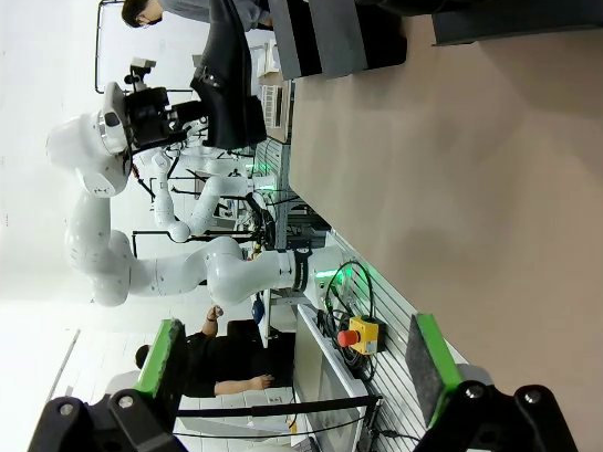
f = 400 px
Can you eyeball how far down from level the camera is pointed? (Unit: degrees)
15°
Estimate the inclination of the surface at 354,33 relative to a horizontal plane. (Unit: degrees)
13°
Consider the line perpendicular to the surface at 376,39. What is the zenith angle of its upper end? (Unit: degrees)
87°
